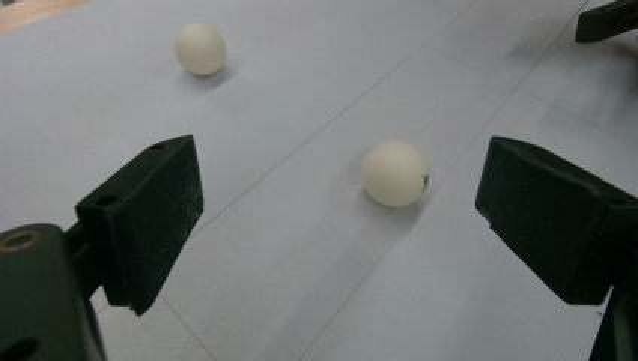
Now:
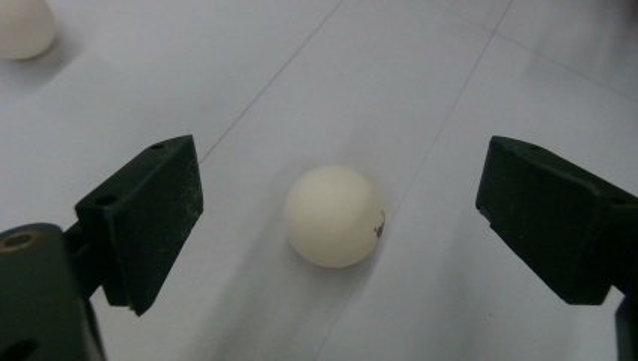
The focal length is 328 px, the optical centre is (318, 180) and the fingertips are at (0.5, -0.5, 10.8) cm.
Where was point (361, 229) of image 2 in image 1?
[414, 173]
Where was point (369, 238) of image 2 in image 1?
[418, 182]
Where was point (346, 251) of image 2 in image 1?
[400, 193]
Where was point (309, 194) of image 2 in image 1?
[382, 151]
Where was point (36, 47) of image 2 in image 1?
[214, 68]
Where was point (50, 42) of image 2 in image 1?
[220, 67]
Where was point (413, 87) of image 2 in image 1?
[451, 116]
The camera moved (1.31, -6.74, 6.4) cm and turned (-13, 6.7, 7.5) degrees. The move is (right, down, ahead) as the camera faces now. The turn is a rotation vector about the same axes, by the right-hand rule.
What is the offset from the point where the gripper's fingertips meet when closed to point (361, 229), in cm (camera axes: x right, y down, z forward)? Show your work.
Match in image 1: (414, 173)
Lens distortion: small
With the camera's turn undone = (414, 173) rotated by (13, -6.7, -7.5) degrees = (369, 88)
Parallax in y = 88 − 229 = -141 px
Pixels from centre = 88 − 180 = -92 px
Depth = (focal length × move down − pixels from centre × move ahead) / parallax = (328 × (-6.74) − (-92) × 6.4) / (-141) = (-2210.72 − (-588.8)) / (-141) = -1621.92 / (-141) = 11.5 cm
Right of the camera = (x − centre x) × depth / focal length = (361 − 318) × 11.5 / 328 = 1.5 cm
Down from the camera = (y − centre y) × depth / focal length = (229 − 180) × 11.5 / 328 = 1.7 cm
Offset = (right, down, depth) − fingertips = (1.5, 1.7, 11.5) − (0.5, -0.5, 10.8) = (1.0, 2.2, 0.7) cm
Between the fingers? no
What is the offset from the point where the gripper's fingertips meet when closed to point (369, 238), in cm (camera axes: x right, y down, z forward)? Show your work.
Match in image 1: (418, 182)
Lens distortion: small
With the camera's turn undone = (418, 182) rotated by (13, -6.7, -7.5) degrees = (374, 97)
Parallax in y = 97 − 238 = -141 px
Pixels from centre = 97 − 180 = -83 px
Depth = (focal length × move down − pixels from centre × move ahead) / parallax = (328 × (-6.74) − (-83) × 6.4) / (-141) = (-2210.72 − (-531.2)) / (-141) = -1679.52 / (-141) = 11.9 cm
Right of the camera = (x − centre x) × depth / focal length = (369 − 318) × 11.9 / 328 = 1.9 cm
Down from the camera = (y − centre y) × depth / focal length = (238 − 180) × 11.9 / 328 = 2.1 cm
Offset = (right, down, depth) − fingertips = (1.9, 2.1, 11.9) − (0.5, -0.5, 10.8) = (1.4, 2.6, 1.1) cm
Between the fingers? no
